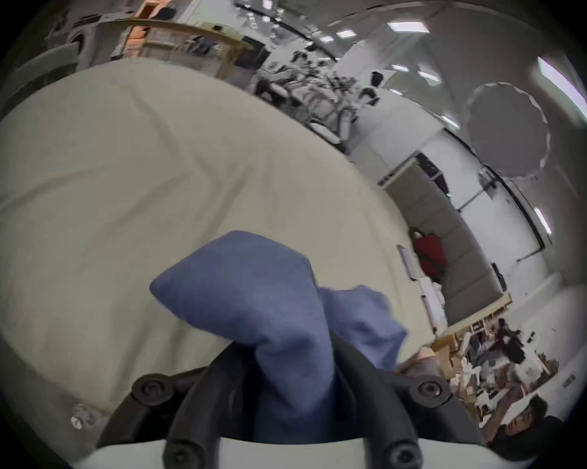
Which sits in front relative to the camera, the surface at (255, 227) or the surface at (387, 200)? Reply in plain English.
Of the two, the surface at (255, 227) and the surface at (387, 200), the one nearest the camera is the surface at (255, 227).

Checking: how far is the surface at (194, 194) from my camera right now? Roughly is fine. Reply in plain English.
Relative to the camera, the surface at (194, 194) sits at a depth of 215 millimetres.

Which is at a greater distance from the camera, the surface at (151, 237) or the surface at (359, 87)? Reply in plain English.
Of the surface at (151, 237) and the surface at (359, 87), the more distant from the viewpoint is the surface at (359, 87).

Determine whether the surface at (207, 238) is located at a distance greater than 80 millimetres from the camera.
yes

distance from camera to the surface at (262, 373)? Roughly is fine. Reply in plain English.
The picture puts the surface at (262, 373) at a depth of 61 millimetres.

